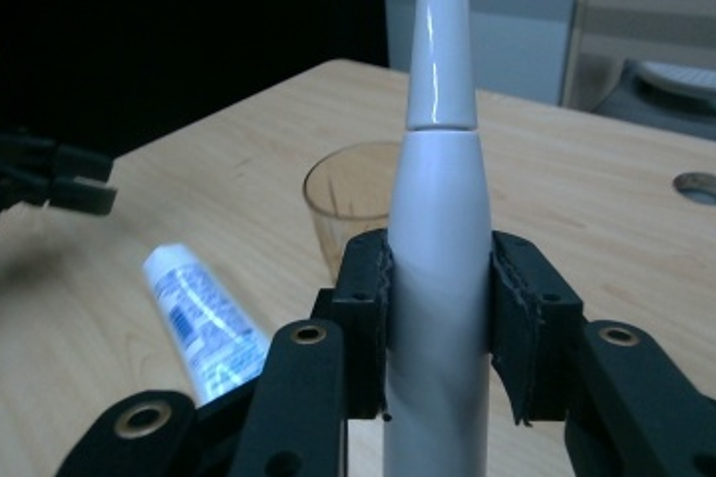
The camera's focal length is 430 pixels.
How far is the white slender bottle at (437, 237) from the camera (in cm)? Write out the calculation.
True size ≈ 2.2 cm
Opposite edges: (388, 237), (490, 239)
Size in pixels = √((490 - 388)² + (239 - 237)²) = 102 px
Depth = focal length × true size / size in pixels = 430 × 2.2 / 102 = 9.3 cm
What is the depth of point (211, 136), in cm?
53.2
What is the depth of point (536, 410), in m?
0.077
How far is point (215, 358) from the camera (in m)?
0.254
